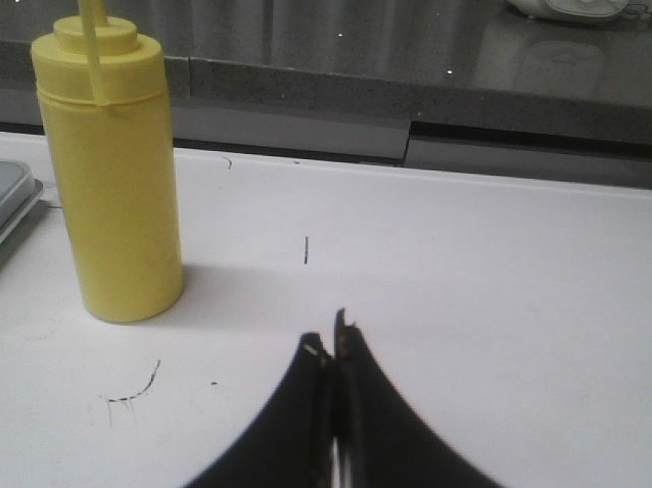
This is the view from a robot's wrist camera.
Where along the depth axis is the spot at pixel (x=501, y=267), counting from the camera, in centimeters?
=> roughly 41.1cm
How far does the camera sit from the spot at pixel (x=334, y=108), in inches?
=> roughly 19.7in
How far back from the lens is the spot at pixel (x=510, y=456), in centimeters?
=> roughly 27.1cm
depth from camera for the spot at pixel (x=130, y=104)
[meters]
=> roughly 0.246m
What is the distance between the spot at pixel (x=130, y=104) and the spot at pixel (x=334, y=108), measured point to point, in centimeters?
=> roughly 28.2cm
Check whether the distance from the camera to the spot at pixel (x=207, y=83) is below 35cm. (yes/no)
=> no
